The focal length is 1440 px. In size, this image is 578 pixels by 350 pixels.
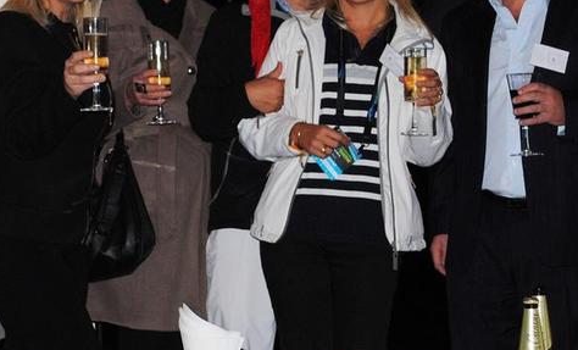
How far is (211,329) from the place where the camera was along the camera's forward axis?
9.02ft

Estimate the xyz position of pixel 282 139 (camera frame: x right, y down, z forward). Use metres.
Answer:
(-0.02, -0.10, 3.97)

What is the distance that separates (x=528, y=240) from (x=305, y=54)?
32.4 inches

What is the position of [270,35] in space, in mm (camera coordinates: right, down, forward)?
(-57, -417, 4308)

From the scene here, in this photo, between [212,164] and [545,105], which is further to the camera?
[212,164]

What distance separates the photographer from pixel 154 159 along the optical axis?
4.46m

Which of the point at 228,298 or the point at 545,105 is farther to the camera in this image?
the point at 228,298

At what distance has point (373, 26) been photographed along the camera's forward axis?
4.09 m

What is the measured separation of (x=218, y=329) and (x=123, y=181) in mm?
1604

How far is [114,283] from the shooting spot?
4.49 metres

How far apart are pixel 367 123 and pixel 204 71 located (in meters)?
0.60

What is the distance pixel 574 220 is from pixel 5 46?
163 centimetres

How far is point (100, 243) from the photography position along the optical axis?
426 centimetres

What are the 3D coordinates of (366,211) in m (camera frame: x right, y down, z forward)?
(0.21, 0.10, 3.93)

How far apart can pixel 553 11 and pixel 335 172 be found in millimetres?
786

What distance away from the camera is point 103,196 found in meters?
4.29

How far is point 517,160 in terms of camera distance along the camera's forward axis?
4.07 metres

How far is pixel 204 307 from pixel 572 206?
4.08ft

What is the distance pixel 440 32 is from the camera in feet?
14.2

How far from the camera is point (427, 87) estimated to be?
367 cm
